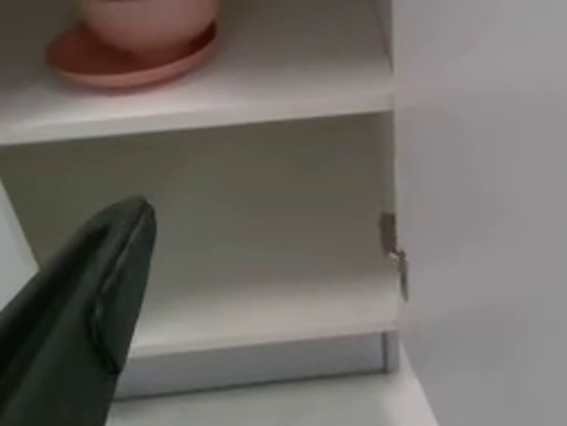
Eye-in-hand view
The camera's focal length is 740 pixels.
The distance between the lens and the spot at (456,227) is 54.1 centimetres.
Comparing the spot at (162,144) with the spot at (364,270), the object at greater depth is the spot at (162,144).
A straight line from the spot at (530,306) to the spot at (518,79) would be 13.5 centimetres long.
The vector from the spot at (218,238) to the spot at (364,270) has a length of 19.2 centimetres.
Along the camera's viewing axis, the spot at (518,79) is 38.3 centimetres out.
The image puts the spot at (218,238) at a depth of 92.8 centimetres.
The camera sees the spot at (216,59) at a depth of 72.7 centimetres.
